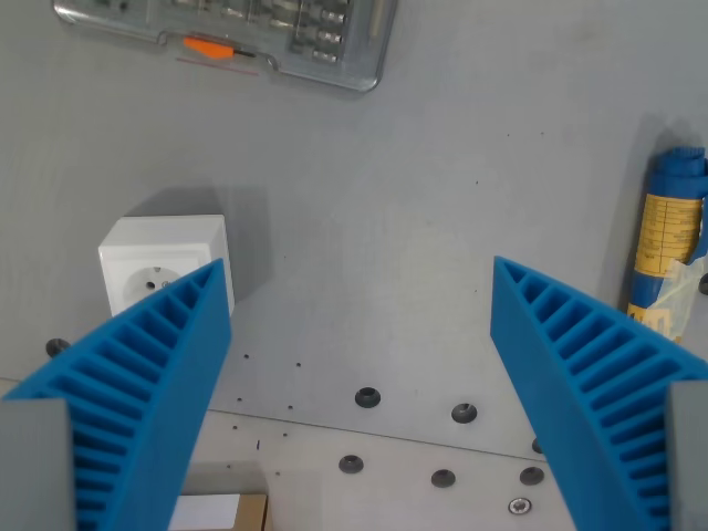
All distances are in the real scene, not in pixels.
Q: Compute the norm of the vector from pixel (398, 459) to pixel (409, 80). Tell me briefly.
A: About 27.3 centimetres.
Q: distance camera the white socket at (158, 263)
Tell me briefly.
A: The depth is 37.3 centimetres.
Q: distance from camera to pixel (289, 96)? Tell me briefly.
A: 38.0 centimetres.
Q: what is distance of pixel (324, 92) to the camera
Tell me briefly.
A: Its depth is about 37.9 centimetres.
Q: Which is closer to where the photo was taken from, pixel (632, 328) or pixel (384, 175)? Tell me briefly.
A: Pixel (632, 328) is closer.
Q: Does pixel (322, 249) fall at a range of less than 100 centimetres from the camera?
A: Yes
Q: Where along the depth axis is pixel (409, 80), counting from the camera? Tell me briefly.
A: 37.7 centimetres, roughly.
Q: Depth reading at pixel (398, 459)? Tell me briefly.
A: Estimated at 49.5 centimetres.
